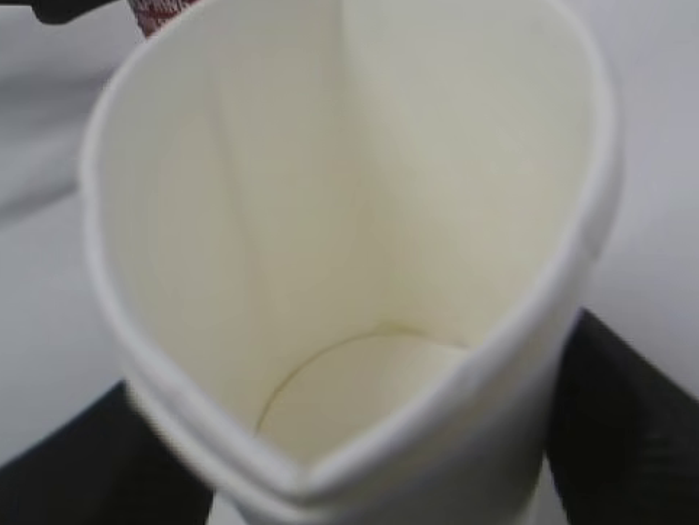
| far object the cup @ column 360, row 244 vs the spot at pixel column 80, row 486 | The cup @ column 360, row 244 |
| the spot at pixel column 447, row 137 distance from lens | 4.7 inches |
| farther from camera (the spot at pixel column 454, row 309 vs the spot at pixel column 35, row 122) | The spot at pixel column 35, row 122 |
| lens-to-spot at pixel column 673, row 287 distance | 7.6 inches |
